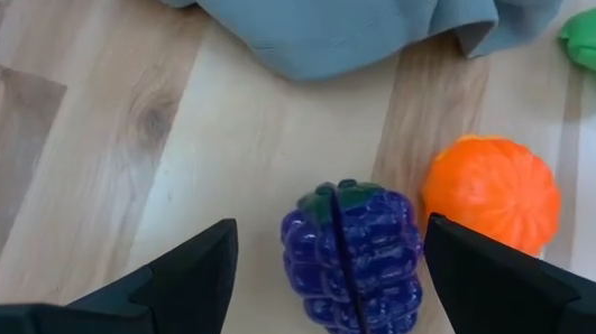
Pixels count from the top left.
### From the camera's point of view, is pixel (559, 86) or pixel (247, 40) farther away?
Pixel (559, 86)

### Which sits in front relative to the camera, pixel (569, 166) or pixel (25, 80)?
Pixel (25, 80)

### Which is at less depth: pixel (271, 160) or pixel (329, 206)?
Pixel (329, 206)

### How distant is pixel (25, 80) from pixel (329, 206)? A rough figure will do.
13 cm

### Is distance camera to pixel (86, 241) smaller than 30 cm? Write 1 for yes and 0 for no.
1

